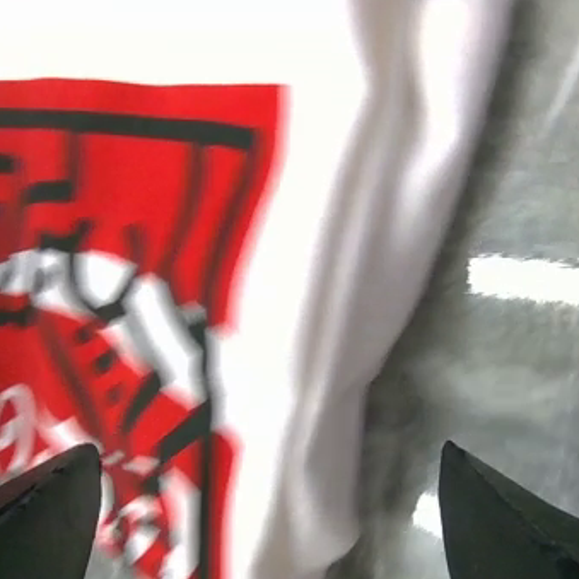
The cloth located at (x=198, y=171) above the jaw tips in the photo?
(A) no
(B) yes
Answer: (B) yes
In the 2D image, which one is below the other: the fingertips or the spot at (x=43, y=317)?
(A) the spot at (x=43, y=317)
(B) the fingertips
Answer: (B) the fingertips
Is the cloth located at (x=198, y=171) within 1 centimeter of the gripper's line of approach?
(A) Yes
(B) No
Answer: (B) No
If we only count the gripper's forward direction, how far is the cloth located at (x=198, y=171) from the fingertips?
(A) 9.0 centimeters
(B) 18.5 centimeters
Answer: (A) 9.0 centimeters
